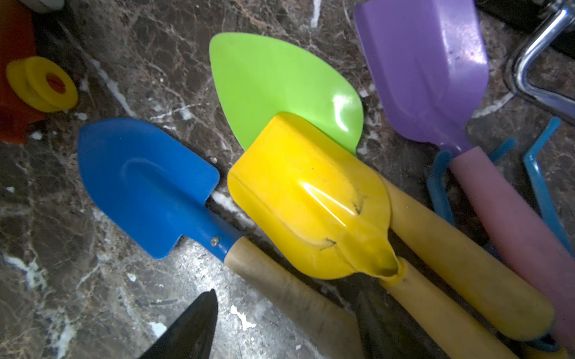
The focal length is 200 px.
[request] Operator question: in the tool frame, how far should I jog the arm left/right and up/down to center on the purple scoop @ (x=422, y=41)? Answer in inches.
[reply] right by 3.2 and up by 4.2
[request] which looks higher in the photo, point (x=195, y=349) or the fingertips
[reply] The fingertips
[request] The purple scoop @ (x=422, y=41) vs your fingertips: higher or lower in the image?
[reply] Higher
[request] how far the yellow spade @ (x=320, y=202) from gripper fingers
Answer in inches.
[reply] 1.8
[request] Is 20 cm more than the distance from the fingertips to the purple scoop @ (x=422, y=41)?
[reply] Yes
